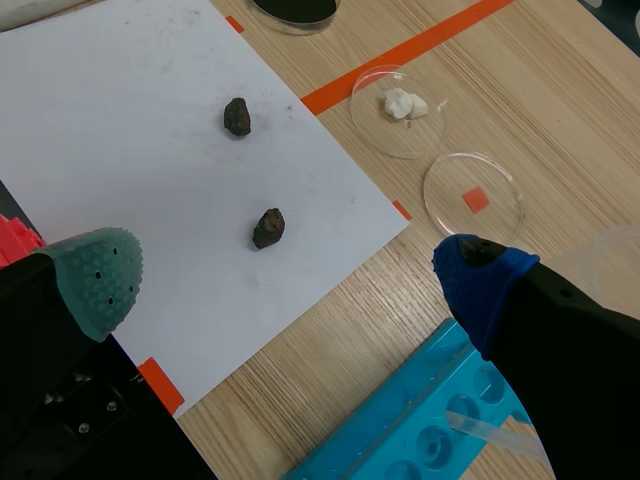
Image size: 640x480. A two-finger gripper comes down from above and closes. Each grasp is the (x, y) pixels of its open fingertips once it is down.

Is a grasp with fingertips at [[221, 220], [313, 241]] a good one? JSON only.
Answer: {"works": true}

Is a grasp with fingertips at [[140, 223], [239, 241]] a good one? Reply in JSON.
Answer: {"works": false, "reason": "misses"}

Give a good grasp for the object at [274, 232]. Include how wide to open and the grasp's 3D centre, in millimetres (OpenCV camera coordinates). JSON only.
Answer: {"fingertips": [[239, 227], [297, 233]], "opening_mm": 41, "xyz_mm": [-41, -5, 278]}

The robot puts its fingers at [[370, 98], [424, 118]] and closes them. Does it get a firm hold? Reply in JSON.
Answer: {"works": false, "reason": "slips"}

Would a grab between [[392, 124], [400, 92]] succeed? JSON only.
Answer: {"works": true}

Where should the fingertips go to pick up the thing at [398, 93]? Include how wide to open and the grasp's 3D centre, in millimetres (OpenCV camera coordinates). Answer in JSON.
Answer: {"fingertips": [[374, 130], [434, 92]], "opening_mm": 80, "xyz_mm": [70, -112, 344]}

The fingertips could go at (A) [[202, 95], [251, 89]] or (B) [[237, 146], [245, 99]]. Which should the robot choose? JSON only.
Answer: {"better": "B", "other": "misses"}

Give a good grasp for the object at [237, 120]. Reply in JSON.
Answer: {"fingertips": [[211, 126], [261, 118]]}

